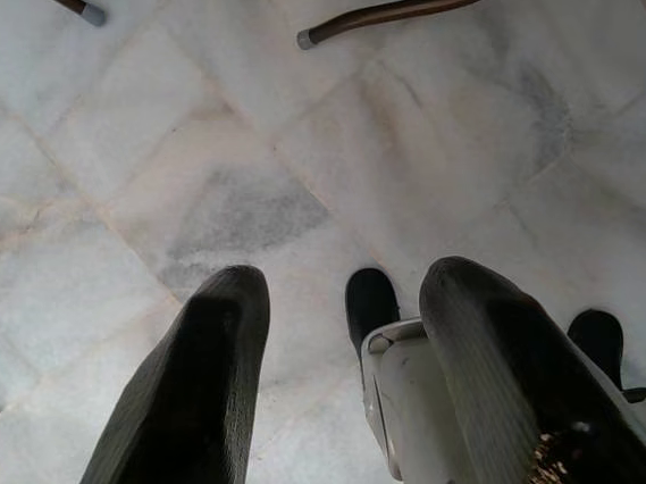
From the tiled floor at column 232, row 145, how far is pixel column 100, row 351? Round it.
about 36 cm

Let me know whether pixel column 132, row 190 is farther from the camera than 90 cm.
no

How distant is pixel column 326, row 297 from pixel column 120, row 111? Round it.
about 42 cm

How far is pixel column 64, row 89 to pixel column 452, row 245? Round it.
about 64 cm

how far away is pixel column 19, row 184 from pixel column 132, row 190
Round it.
about 18 cm

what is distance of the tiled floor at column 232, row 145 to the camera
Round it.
about 69 cm

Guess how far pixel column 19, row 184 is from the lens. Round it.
about 70 cm

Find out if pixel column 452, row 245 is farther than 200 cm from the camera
no

